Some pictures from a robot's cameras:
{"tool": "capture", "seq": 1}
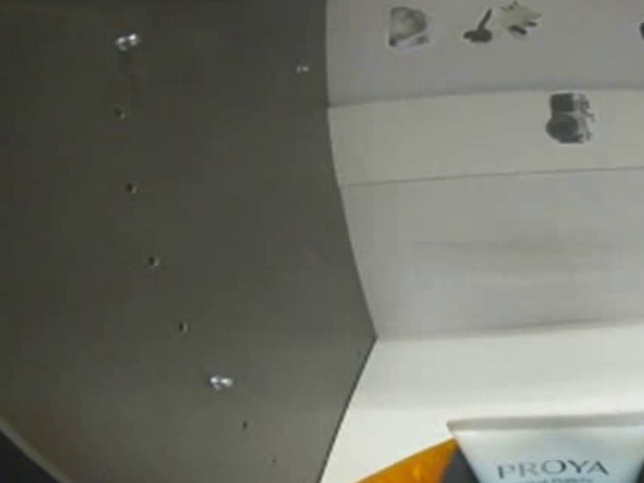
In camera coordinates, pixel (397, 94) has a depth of 39 centimetres.
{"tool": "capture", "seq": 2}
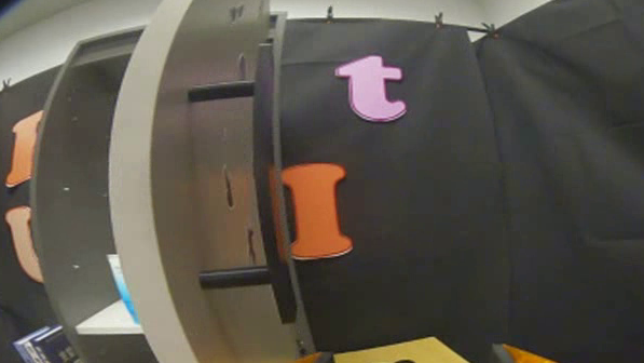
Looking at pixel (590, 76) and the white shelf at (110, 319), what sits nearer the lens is the white shelf at (110, 319).
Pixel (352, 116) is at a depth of 106 centimetres.
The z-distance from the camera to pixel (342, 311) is 96 centimetres.
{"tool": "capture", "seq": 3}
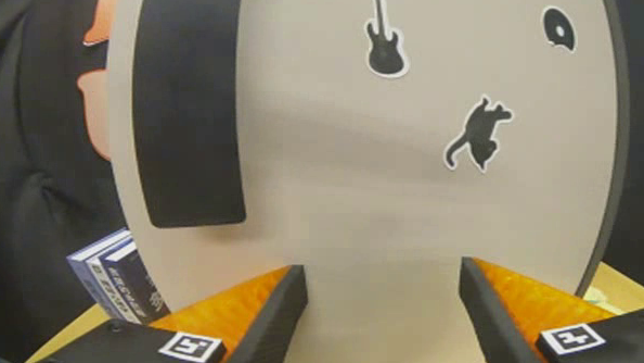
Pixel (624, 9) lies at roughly 61 centimetres from the camera.
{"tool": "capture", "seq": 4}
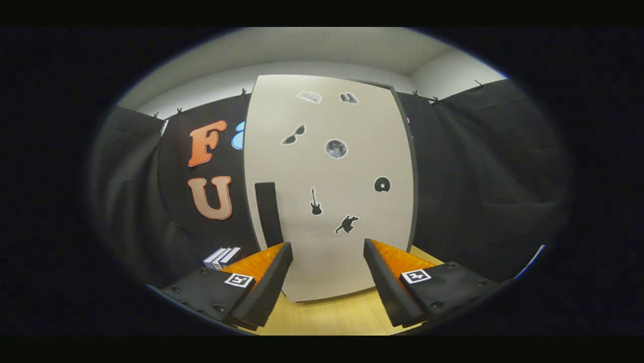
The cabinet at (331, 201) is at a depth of 31 centimetres.
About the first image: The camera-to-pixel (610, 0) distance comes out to 31 centimetres.
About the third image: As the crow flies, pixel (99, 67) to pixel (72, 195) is 43 centimetres.
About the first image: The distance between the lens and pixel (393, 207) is 41 centimetres.
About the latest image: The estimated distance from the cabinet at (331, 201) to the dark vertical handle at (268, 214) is 12 centimetres.
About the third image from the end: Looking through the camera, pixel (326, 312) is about 96 centimetres away.
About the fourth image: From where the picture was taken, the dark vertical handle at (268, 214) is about 27 centimetres away.
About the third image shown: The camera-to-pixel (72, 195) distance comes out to 88 centimetres.
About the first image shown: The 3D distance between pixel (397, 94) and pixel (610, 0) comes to 19 centimetres.
